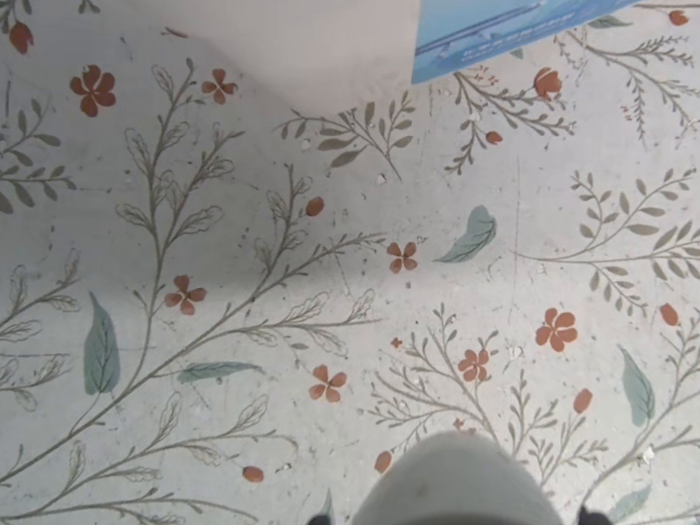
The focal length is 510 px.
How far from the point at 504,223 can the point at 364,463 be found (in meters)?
0.105

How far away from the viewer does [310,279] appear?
8.18 inches

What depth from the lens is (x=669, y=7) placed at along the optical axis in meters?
0.188

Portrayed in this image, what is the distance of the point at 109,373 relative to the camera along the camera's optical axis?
0.714ft

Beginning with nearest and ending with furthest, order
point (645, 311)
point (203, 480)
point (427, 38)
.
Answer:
point (427, 38), point (645, 311), point (203, 480)

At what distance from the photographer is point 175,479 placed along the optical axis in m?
0.215

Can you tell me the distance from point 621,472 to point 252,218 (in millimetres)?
176

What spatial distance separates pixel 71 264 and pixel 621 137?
0.720 feet

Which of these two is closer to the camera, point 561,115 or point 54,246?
point 561,115

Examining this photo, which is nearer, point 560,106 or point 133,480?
point 560,106

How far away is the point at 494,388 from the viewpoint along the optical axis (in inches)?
7.85

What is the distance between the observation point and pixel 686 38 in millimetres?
188

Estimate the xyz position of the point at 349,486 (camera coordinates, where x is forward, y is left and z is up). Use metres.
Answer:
(0.207, -0.002, -0.082)

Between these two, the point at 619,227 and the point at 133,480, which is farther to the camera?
the point at 133,480

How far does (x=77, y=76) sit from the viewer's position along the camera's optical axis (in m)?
0.217

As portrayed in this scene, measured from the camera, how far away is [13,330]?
8.71 inches

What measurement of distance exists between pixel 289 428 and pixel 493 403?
81mm

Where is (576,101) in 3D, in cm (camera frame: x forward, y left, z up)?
(19.4, -9.3, 6.2)

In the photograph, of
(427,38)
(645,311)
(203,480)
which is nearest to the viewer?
(427,38)

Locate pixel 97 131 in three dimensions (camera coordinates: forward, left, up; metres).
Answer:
(0.216, 0.091, 0.047)

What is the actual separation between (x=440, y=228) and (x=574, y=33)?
9.3 cm

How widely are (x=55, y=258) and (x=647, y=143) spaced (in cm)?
23.5

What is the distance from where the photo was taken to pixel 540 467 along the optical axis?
0.647ft
